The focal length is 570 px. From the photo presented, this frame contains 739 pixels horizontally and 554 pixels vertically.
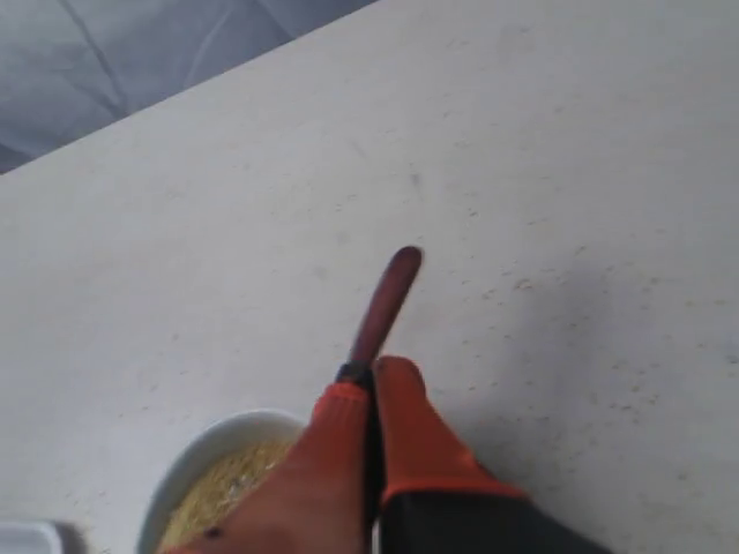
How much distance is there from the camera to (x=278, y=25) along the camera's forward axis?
0.590m

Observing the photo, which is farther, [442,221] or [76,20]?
[76,20]

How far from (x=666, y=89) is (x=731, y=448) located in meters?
0.177

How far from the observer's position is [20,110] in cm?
72.1

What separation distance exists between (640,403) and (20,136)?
2.668ft

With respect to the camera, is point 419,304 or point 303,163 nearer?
point 419,304

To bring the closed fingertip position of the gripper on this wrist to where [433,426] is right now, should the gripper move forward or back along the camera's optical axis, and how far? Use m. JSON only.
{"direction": "back", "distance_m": 0.032}

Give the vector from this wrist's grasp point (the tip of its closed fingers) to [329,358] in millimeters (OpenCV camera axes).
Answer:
(-23, 25, 201)

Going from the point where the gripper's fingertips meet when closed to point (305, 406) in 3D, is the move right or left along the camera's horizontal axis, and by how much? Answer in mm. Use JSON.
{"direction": "left", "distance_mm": 36}

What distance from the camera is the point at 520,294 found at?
284 millimetres

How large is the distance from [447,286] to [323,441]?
0.226 metres

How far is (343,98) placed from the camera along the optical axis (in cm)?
40.9

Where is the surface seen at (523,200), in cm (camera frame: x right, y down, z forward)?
(8.3, -2.9, 30.6)

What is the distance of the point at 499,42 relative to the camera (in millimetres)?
363

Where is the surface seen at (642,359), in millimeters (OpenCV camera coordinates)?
(118, 45, 246)

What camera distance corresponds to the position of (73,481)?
0.374 m

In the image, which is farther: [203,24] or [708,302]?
[203,24]

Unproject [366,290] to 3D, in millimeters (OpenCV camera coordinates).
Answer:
(-1, 21, 329)

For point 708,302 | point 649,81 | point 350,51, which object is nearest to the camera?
point 708,302

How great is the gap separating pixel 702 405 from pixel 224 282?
0.283 m

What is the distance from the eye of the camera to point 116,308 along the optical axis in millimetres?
431

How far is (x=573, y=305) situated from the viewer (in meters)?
0.270

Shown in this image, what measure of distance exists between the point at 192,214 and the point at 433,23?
225 millimetres

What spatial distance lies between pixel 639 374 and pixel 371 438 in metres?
0.188

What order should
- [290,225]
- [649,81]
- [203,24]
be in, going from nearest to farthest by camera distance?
[649,81]
[290,225]
[203,24]

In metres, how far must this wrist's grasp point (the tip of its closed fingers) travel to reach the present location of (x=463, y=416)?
0.163

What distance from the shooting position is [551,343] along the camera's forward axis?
26.7 cm
